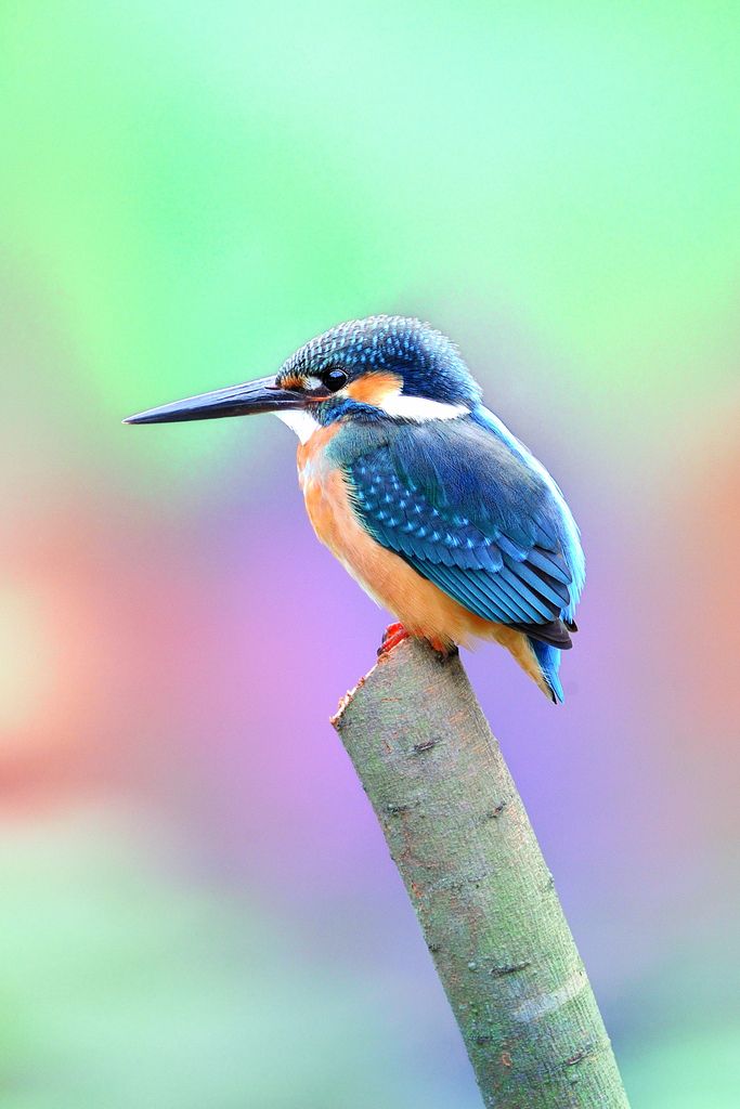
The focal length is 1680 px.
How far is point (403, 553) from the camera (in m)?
0.416
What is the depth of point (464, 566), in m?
0.408
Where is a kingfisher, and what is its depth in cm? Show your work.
Position in the image: (420, 490)
Edge pixels: (294, 353), (570, 646)
Apparent span = √((570 - 294)² + (646 - 353)²) = 403 px
Real span ≈ 10.0 cm
Distance = focal length × real span / apparent span = 1680 × 10.0 / 403 = 41.7 cm
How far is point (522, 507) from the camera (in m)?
0.410
